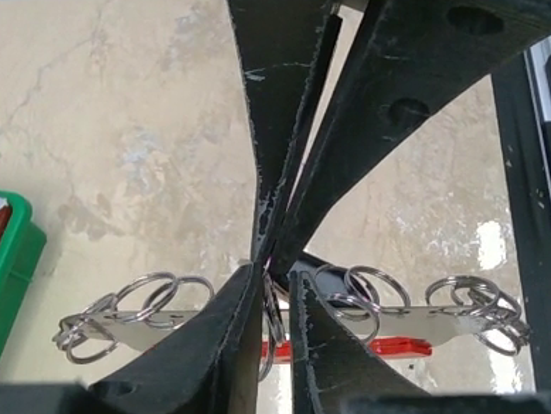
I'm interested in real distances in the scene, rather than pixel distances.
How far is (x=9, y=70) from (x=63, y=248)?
0.774ft

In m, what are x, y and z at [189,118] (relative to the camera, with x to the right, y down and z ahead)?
(-0.086, -0.089, 0.555)

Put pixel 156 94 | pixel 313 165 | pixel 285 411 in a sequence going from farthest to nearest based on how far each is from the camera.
pixel 156 94 > pixel 285 411 > pixel 313 165

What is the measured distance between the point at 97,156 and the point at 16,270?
0.438 ft

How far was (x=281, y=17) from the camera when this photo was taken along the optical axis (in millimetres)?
91

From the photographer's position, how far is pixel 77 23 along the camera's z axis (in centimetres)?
63.1

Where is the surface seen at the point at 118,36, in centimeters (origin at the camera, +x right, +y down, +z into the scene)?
(-17.4, -18.9, 61.3)

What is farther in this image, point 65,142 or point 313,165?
point 65,142

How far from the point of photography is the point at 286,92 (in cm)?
11.0

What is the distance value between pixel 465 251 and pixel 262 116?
1.248ft

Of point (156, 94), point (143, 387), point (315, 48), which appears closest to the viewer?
point (143, 387)

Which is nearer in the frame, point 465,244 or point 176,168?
point 465,244

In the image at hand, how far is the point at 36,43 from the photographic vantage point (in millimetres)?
629

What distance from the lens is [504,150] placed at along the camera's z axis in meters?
0.486

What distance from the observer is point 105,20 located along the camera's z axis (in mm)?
627

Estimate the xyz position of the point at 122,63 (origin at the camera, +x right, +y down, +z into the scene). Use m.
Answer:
(-0.164, -0.155, 0.597)

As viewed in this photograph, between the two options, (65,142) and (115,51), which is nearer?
(65,142)

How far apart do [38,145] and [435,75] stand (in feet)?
1.815

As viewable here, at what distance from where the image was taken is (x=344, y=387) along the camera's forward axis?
7.5 cm

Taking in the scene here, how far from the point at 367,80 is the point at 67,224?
48.3 cm

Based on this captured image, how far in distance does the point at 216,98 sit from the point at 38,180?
19.3cm

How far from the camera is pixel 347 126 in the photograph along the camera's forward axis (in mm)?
111

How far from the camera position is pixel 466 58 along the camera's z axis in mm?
82
